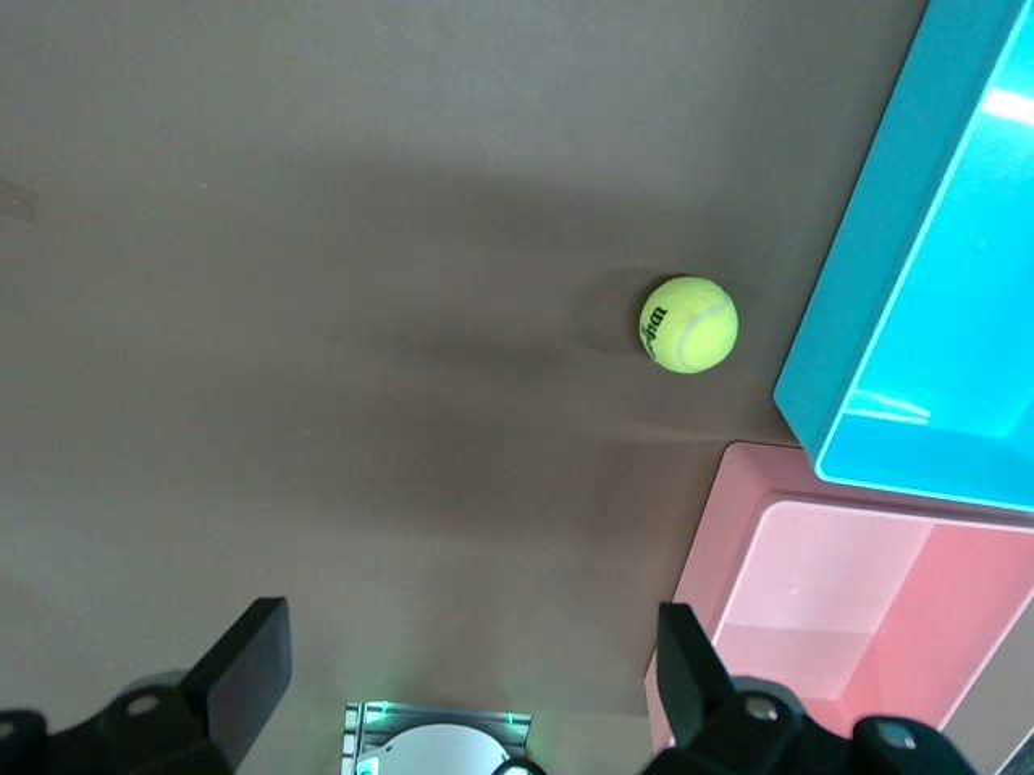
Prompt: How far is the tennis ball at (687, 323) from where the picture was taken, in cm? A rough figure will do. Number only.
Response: 41

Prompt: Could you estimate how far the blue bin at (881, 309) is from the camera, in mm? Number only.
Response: 379

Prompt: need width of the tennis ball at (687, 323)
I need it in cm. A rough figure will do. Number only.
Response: 7

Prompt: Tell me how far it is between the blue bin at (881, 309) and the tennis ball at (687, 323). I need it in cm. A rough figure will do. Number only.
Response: 12

